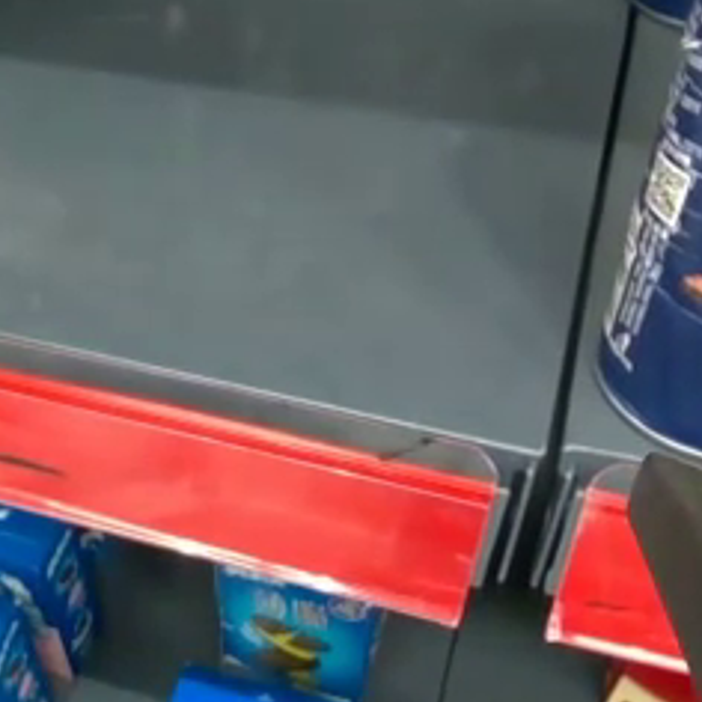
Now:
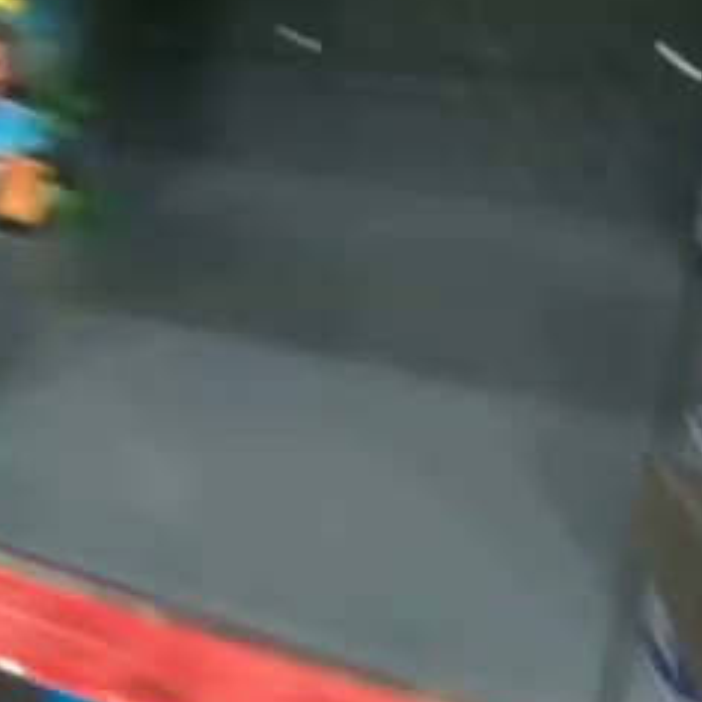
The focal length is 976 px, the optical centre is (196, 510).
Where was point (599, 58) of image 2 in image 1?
out of view
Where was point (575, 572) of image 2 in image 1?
[515, 294]
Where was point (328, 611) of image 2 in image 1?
[227, 348]
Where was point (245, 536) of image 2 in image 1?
[123, 275]
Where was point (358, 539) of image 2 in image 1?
[260, 272]
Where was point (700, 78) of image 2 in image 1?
out of view
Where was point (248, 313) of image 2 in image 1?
[120, 45]
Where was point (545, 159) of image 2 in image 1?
out of view
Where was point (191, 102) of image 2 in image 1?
out of view
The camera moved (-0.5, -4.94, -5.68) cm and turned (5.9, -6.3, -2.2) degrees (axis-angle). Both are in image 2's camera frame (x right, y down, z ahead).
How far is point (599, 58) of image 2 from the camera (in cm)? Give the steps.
Same point in image 1: out of view, so can't triangulate
Depth by eye ~ 48.7 cm
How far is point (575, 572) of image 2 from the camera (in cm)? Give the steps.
Same point in image 1: (515, 294)
Lens distortion: small
Without the rotation = (515, 294) rotated by (-5.9, 6.3, 2.2) degrees = (639, 405)
Disparity in y = 405 - 572 = -167 px
Pixels from centre = 405 - 510 = -105 px
Depth = (focal length * move down - pixels from centre * move ahead) / disparity = (976 * (-4.94) - (-105) * (-5.68)) / (-167) = (-4821.44 - 596.4) / (-167) = -5417.84 / (-167) = 32.4 cm
